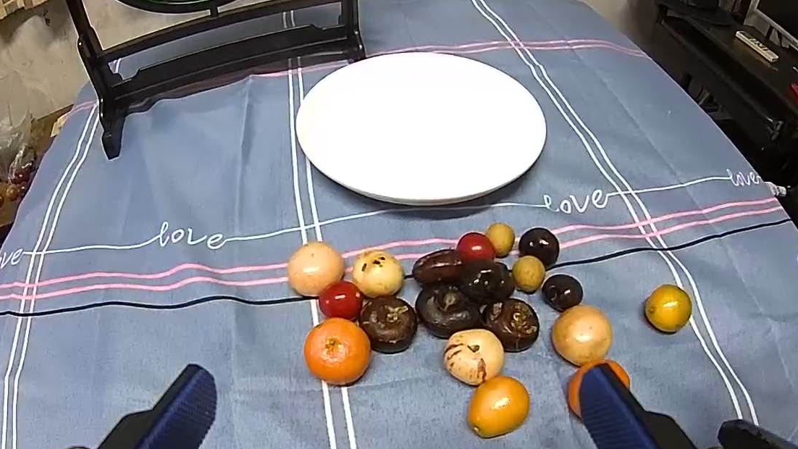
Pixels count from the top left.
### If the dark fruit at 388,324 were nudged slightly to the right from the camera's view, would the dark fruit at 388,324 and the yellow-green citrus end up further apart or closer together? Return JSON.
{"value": "closer together"}

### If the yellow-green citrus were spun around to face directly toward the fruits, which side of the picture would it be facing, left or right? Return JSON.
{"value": "left"}

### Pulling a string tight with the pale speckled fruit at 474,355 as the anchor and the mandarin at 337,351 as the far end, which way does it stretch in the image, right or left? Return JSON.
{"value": "left"}

